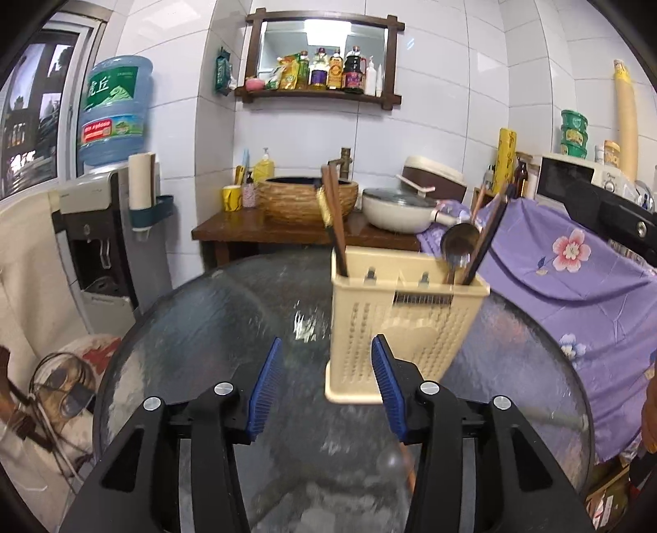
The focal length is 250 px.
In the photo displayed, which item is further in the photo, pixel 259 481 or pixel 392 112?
pixel 392 112

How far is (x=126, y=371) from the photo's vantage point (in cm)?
24.3

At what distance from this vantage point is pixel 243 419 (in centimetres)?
6.8

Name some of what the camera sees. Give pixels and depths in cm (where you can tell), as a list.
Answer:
- cream utensil holder (400, 328): 20.7 cm
- round glass tabletop (214, 324)
- metal spoon (458, 246): 22.5 cm

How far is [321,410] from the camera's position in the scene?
0.818 feet

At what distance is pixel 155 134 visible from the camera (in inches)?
25.82

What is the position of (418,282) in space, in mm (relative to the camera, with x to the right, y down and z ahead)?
(97, 7, 260)

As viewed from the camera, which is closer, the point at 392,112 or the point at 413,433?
the point at 413,433

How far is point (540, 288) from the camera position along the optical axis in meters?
0.589

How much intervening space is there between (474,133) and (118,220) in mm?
1619

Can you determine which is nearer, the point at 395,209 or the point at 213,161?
the point at 395,209

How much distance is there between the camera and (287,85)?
86.7cm

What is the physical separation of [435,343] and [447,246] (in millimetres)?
95

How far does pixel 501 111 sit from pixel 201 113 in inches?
59.75

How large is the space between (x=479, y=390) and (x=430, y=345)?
148 mm

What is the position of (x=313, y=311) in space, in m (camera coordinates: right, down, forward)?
(-0.025, 0.060, 0.421)

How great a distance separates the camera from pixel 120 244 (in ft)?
1.896

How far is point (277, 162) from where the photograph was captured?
1.110 meters
